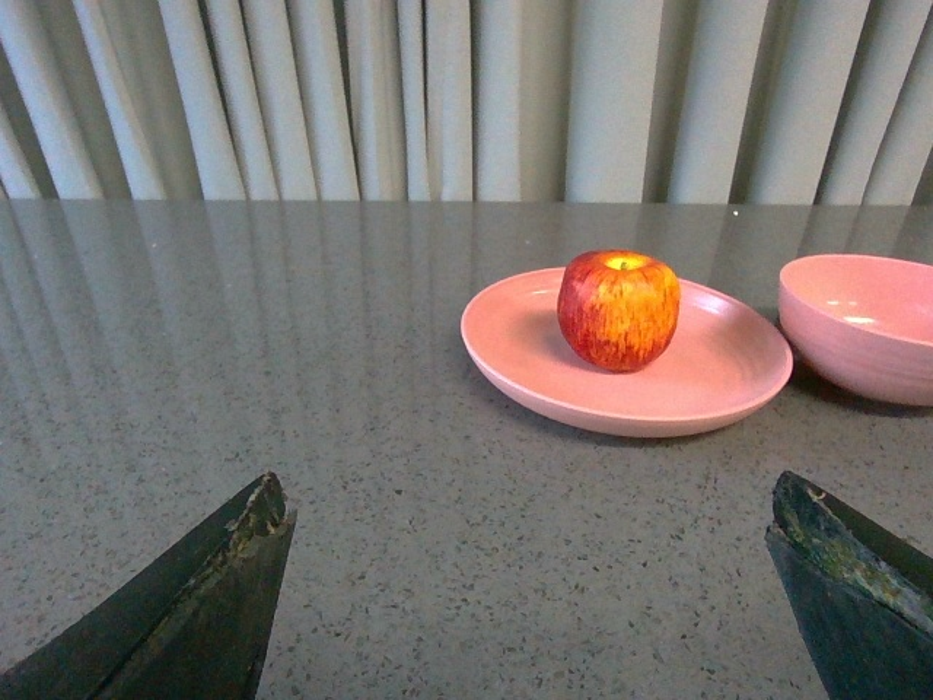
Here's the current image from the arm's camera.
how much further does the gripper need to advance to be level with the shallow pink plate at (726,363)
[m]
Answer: Approx. 0.229 meters
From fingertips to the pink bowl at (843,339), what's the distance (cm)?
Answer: Approx. 27.9 centimeters
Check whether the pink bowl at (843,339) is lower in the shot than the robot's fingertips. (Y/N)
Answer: N
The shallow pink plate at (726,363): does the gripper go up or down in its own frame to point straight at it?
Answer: Down
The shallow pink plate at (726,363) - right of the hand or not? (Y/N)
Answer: Y
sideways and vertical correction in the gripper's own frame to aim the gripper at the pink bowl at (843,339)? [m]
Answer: Right: 0.190 meters and down: 0.074 meters
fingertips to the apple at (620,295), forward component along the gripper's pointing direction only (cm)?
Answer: Approx. 21.5 centimeters
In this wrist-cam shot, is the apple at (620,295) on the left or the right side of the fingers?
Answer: Right
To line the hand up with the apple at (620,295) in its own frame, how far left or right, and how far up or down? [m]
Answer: Right: 0.076 meters and down: 0.060 meters
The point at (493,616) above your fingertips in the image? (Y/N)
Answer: N
